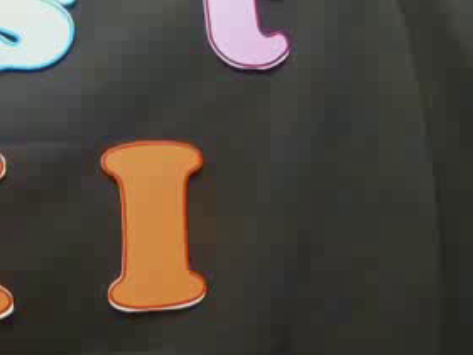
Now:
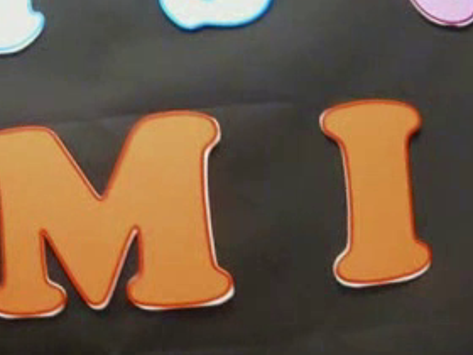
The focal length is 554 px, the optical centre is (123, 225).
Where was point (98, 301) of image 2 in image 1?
out of view
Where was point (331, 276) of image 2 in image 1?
[106, 300]
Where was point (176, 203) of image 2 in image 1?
out of view
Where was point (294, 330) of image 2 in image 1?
[73, 346]
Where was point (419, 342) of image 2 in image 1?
out of view
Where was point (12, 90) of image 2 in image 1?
out of view
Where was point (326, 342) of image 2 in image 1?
out of view
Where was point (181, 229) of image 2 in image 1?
out of view
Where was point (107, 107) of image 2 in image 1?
out of view
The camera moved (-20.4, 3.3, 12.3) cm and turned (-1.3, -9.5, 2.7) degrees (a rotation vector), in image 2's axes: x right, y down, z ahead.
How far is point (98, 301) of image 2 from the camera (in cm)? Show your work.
Match in image 1: out of view, so can't triangulate
Depth by eye ≈ 86.5 cm
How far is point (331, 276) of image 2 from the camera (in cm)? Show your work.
Match in image 1: (106, 300)
Lens distortion: too large to triangulate
Depth by eye ≈ 82.6 cm
